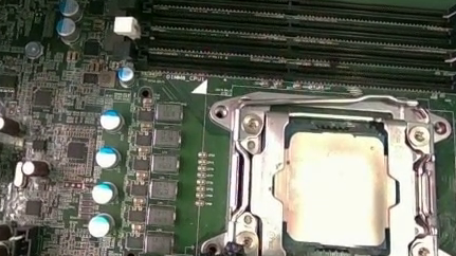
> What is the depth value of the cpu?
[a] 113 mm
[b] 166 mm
b
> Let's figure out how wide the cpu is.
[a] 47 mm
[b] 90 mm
a
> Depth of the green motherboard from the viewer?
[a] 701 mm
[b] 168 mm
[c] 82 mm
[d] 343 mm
b
